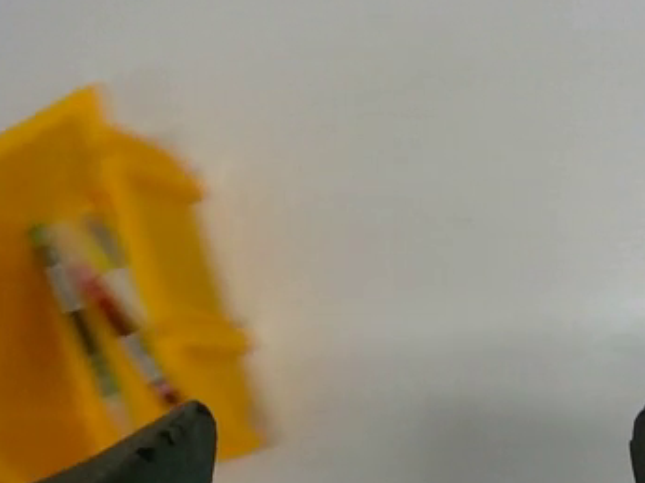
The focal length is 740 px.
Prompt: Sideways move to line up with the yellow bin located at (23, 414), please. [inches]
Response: 7.7 inches to the left, more or less.

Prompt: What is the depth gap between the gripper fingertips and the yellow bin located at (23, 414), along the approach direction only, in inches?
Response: Roughly 4.6 inches.

